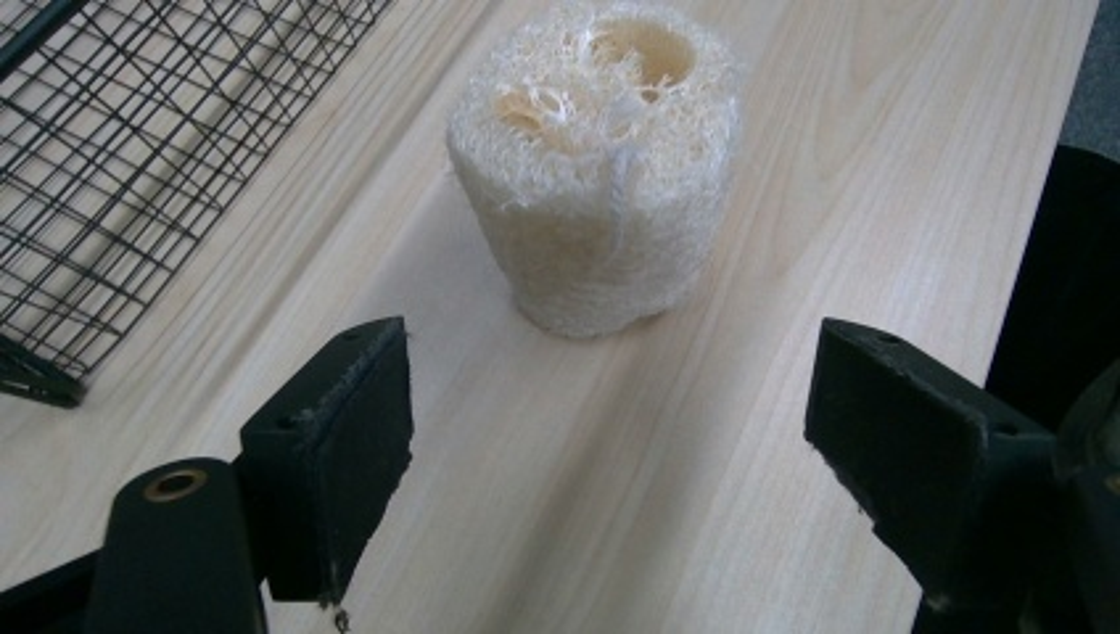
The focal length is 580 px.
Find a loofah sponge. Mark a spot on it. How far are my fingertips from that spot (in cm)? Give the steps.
Where the fingertips would meet: pixel (609, 355), depth ≈ 11.4 cm
Loofah sponge: pixel (593, 125), depth ≈ 11.1 cm
Forward = object depth - fingertip depth = 11.1 - 11.4 = -0.3 cm
Right of the fingertips ≈ -0.3 cm
Down from the fingertips ≈ -4.5 cm
Distance = sqrt(forward^2 + right^2 + down^2) = sqrt((-0.3)^2 + (-0.3)^2 + (-4.5)^2) = 4.5 cm
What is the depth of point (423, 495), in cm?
16.8
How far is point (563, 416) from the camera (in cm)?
17.4
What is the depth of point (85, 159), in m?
0.195
